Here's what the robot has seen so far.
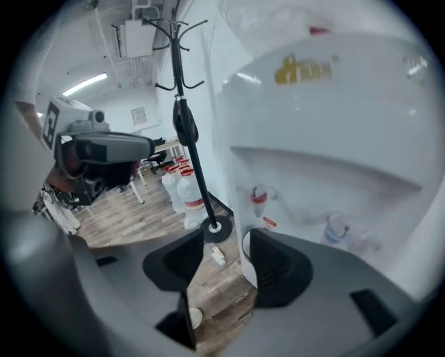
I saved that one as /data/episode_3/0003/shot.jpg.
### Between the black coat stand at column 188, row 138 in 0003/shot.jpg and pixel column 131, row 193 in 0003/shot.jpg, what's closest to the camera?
the black coat stand at column 188, row 138 in 0003/shot.jpg

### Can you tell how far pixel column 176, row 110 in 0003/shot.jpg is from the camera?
0.514m

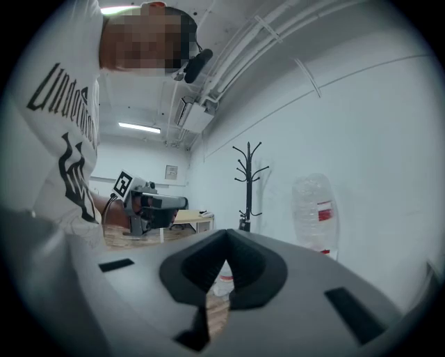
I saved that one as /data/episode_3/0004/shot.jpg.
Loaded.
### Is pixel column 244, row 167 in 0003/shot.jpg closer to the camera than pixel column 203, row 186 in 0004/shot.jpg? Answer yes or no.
yes

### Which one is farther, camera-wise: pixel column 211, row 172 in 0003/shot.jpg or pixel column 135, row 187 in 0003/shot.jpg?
pixel column 135, row 187 in 0003/shot.jpg

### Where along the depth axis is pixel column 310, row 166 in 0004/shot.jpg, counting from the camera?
0.727m

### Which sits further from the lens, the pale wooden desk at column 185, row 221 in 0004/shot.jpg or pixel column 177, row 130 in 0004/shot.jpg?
pixel column 177, row 130 in 0004/shot.jpg

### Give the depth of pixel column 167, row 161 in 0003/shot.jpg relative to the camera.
3.379m

